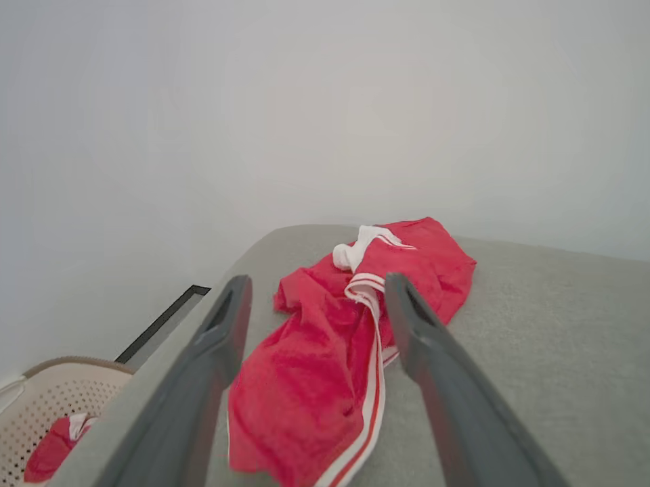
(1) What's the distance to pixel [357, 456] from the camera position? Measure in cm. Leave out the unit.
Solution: 21.9
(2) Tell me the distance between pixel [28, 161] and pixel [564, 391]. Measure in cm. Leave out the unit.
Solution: 76.6
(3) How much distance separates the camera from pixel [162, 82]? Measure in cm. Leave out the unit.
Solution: 67.0
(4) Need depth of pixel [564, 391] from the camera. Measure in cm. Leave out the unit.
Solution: 25.8
